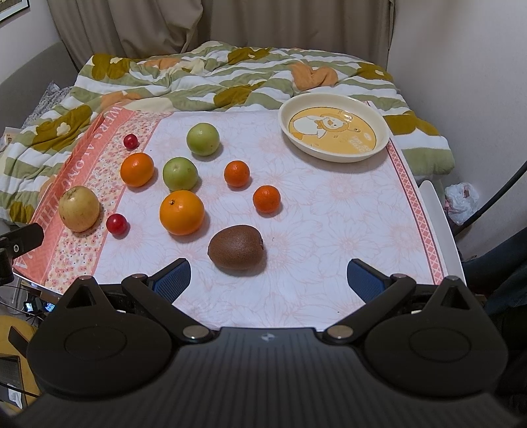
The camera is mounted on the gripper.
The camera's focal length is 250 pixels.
**Distance from camera: which is greater, the plastic bag or the floral tablecloth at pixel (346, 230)?**
the plastic bag

**Which is closer: the brown kiwi, the cream bowl?**
the brown kiwi

**Tell me the distance from the viewpoint to the yellow apple. Give it in cm. Round it.**
about 28cm

